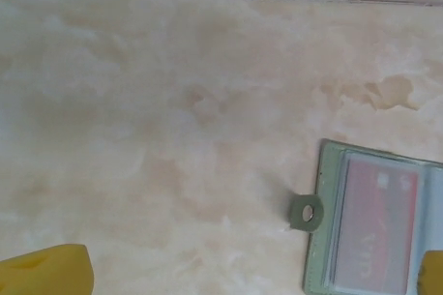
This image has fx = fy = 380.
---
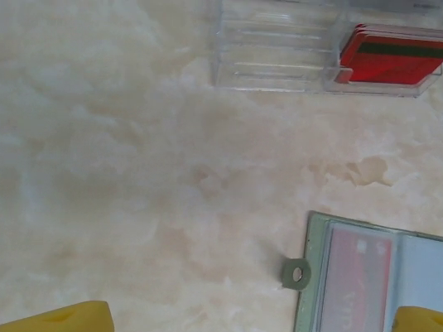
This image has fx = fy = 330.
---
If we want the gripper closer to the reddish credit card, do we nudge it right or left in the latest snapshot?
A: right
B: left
A: right
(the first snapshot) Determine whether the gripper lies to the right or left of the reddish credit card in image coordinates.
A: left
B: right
A: left
